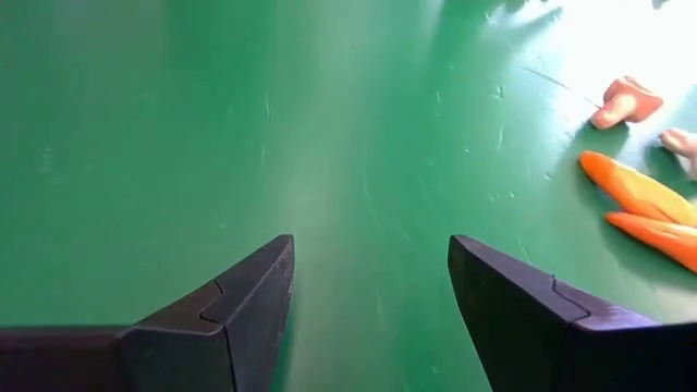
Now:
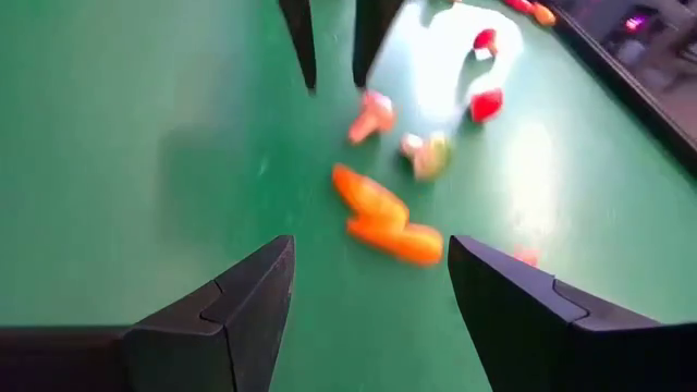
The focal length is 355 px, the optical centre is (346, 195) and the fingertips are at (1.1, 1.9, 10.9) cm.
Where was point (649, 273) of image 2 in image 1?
out of view
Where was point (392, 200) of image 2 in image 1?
[673, 196]
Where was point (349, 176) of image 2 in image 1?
[608, 162]
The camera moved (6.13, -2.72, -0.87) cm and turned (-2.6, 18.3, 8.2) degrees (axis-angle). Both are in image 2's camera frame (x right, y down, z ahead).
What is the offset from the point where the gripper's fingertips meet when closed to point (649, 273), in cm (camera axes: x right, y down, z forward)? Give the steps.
Match in image 1: out of view, so can't triangulate
Depth by eye ≈ 24.1 cm
Right of the camera ≈ 20.9 cm
Down from the camera ≈ 5.4 cm
Offset = (right, down, depth) − fingertips = (20.9, 5.4, 24.1) − (1.1, 1.9, 10.9) = (19.8, 3.5, 13.2) cm
Would closing now pinch that exact spot? no
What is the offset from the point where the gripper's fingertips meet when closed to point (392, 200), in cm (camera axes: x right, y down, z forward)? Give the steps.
Match in image 1: (673, 196)
Lens distortion: small
Without the rotation = (673, 196) rotated by (2.6, -18.3, -8.2) degrees = (504, 150)
Disparity in x = 504 − 392 = 112 px
Pixels from centre = 504 − 346 = 158 px
Depth = (focal length × move right − pixels from centre × move ahead) ÷ disparity = (355 × 6.13 − 158 × (-0.87)) ÷ 112 = (2176.15 − (-137.46)) ÷ 112 = 2313.61 ÷ 112 = 20.7 cm
Right of the camera = (x − centre x) × depth ÷ focal length = (392 − 346) × 20.7 ÷ 355 = 2.7 cm
Down from the camera = (y − centre y) × depth ÷ focal length = (200 − 195) × 20.7 ÷ 355 = 0.3 cm
Offset = (right, down, depth) − fingertips = (2.7, 0.3, 20.7) − (1.1, 1.9, 10.9) = (1.6, -1.6, 9.8) cm
Would closing now pinch that exact spot? no
